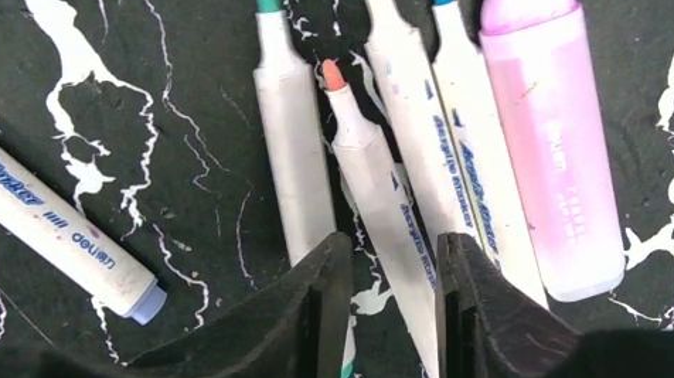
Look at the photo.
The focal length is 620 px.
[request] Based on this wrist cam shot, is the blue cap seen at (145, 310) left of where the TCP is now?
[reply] Yes.
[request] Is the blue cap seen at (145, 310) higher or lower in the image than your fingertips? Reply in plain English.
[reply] The blue cap seen at (145, 310) is lower in the image.
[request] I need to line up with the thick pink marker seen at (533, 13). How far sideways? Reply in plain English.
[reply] With respect to the gripper tips, the lateral displacement of the thick pink marker seen at (533, 13) is 3.2 cm right.
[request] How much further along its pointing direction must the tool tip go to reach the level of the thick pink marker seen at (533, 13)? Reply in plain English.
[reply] The approach depth from the fingertips to the thick pink marker seen at (533, 13) is about 2.9 cm.
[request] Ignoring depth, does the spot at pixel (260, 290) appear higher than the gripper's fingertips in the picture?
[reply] No.
